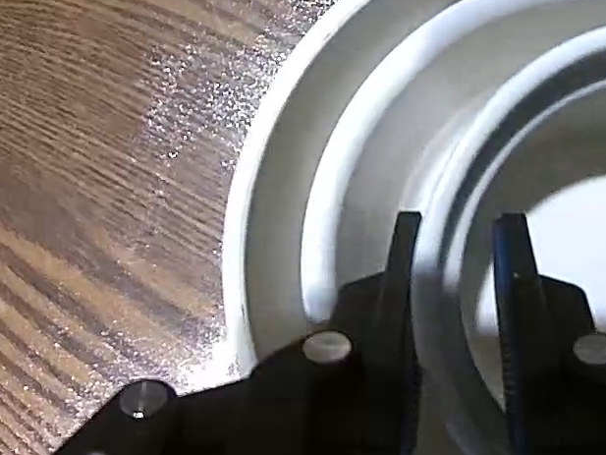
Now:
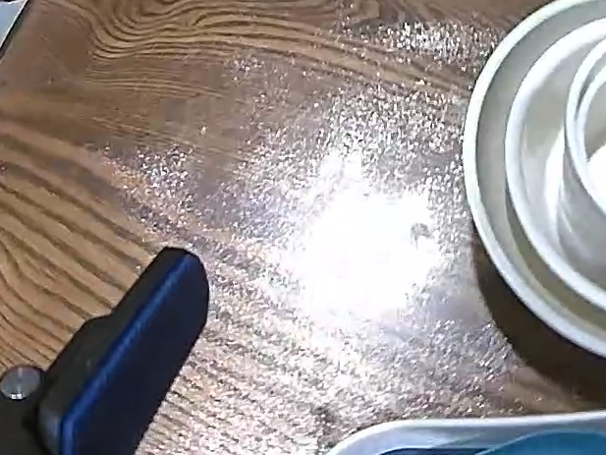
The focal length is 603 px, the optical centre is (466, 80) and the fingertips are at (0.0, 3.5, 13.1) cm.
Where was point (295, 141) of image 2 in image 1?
[98, 116]
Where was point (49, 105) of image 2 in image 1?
out of view
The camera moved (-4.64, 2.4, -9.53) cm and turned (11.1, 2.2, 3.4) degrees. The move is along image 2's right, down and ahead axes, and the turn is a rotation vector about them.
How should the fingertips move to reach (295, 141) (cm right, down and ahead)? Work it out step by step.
Same point in image 1: (98, 116)
Lens distortion: too large to triangulate
Depth ≈ 24.9 cm
Right of the camera ≈ -7.3 cm
Down from the camera ≈ 2.6 cm
Offset = (right, down, depth) - fingertips = (-7.3, 2.6, 24.9) - (0.0, 3.5, 13.1) = (-7.3, -0.9, 11.8) cm
Between the fingers? no
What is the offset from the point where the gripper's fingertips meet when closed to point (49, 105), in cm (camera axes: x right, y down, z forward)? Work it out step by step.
Same point in image 1: out of view, so can't triangulate
Depth ≈ 24.5 cm
Right of the camera ≈ -20.5 cm
Down from the camera ≈ 1.2 cm
Offset = (right, down, depth) - fingertips = (-20.5, 1.2, 24.5) - (0.0, 3.5, 13.1) = (-20.5, -2.3, 11.4) cm
Between the fingers? no
